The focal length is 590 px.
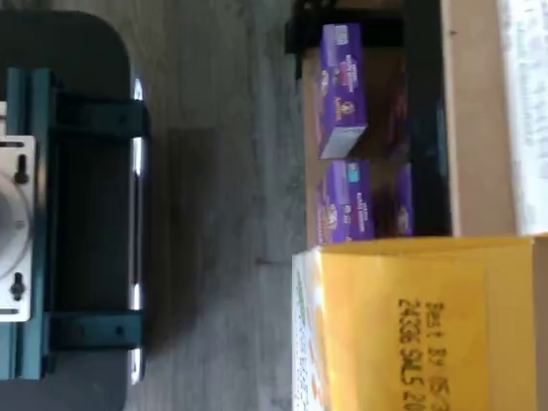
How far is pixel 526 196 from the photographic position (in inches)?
11.22

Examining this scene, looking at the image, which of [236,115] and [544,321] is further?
[236,115]

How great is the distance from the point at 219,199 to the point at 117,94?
1.228ft

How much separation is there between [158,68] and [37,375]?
2.120 ft

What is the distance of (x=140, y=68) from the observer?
108.0cm

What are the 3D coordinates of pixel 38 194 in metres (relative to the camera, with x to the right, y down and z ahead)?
(-0.244, -0.011, 0.614)

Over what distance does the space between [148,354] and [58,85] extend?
0.516 m

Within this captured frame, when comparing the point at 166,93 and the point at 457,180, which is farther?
the point at 166,93

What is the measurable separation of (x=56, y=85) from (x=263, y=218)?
47.2cm

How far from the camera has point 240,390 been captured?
39.40 inches

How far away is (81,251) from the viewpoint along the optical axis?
68.0cm

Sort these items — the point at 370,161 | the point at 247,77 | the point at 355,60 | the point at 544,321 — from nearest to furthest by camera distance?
the point at 544,321, the point at 355,60, the point at 370,161, the point at 247,77

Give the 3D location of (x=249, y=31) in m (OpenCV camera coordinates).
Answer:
(-0.045, -0.321, 1.102)

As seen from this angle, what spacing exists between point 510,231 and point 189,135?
32.54 inches

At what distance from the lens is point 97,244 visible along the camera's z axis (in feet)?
2.243

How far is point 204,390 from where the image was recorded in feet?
3.272

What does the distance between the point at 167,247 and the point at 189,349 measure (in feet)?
0.595

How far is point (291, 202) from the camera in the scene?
1056mm

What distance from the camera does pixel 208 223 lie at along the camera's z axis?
1042 millimetres

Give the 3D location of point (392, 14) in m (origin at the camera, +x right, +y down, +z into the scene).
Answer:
(0.192, -0.311, 0.973)

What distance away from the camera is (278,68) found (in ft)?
3.586

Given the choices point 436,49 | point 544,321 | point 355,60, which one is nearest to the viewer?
point 544,321

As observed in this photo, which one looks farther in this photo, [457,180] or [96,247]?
[96,247]
